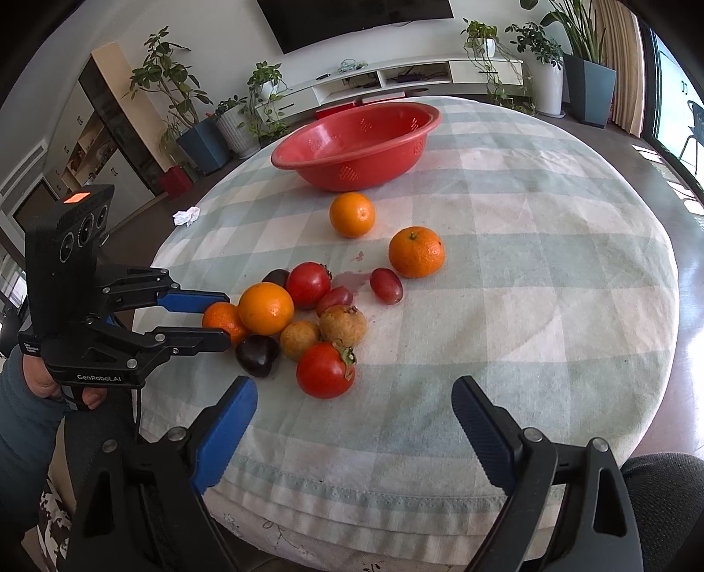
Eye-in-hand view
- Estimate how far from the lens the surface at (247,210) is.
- 13 in
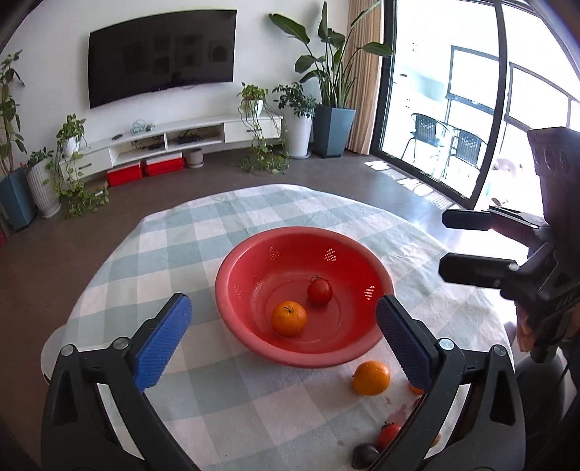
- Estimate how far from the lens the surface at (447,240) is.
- 48 in
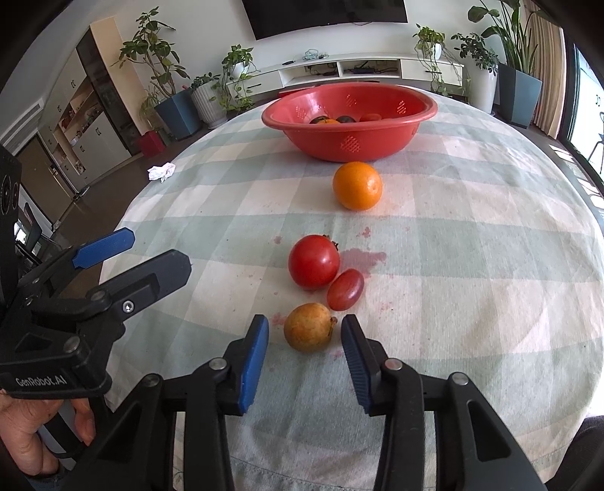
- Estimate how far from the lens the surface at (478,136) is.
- 9 in
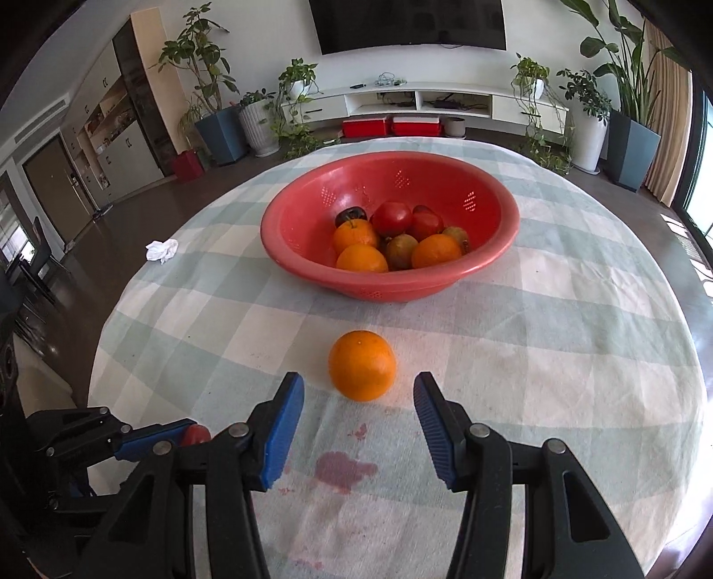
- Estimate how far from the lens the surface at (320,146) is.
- 70 in
